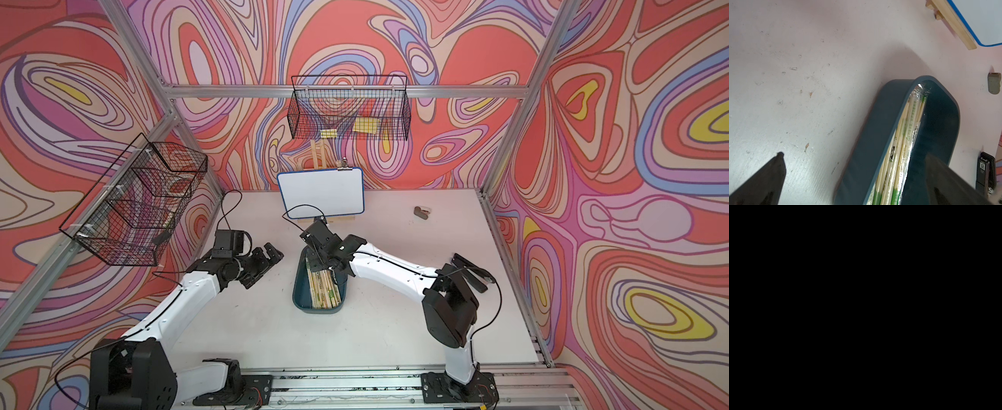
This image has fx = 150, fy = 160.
(1) the box at (872, 146) less than 210 mm from the end effector fingertips
Return a boolean.
Solution: True
